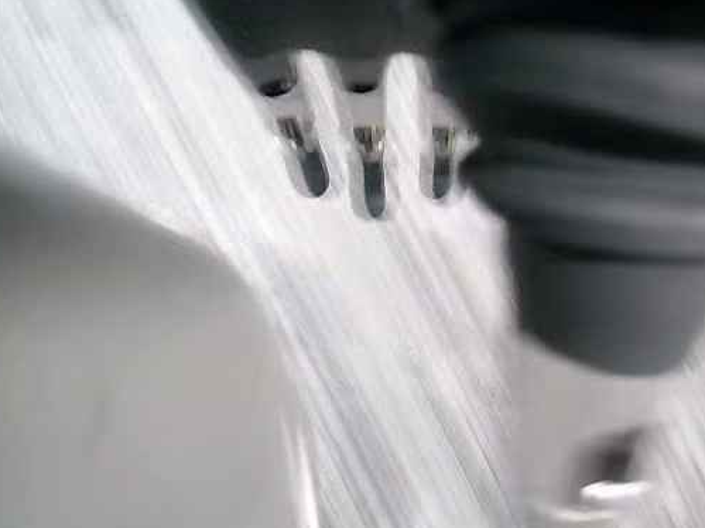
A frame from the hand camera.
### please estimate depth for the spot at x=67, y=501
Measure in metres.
About 0.203m.

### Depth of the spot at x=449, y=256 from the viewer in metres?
About 0.684m.

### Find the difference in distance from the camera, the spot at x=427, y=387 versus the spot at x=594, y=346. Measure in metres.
About 0.568m.

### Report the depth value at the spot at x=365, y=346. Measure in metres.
About 0.617m.

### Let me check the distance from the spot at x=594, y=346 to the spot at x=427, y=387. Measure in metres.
About 0.600m.

